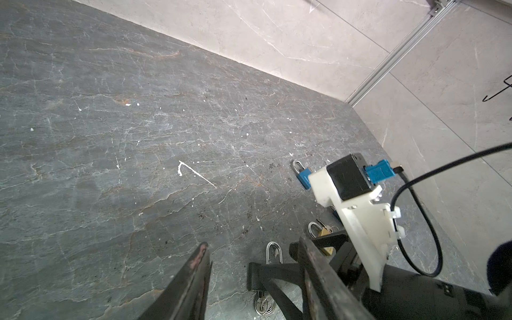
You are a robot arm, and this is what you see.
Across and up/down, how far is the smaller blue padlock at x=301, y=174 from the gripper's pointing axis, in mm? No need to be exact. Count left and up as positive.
-99, -117
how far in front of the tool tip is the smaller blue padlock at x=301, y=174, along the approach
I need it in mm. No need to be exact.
250
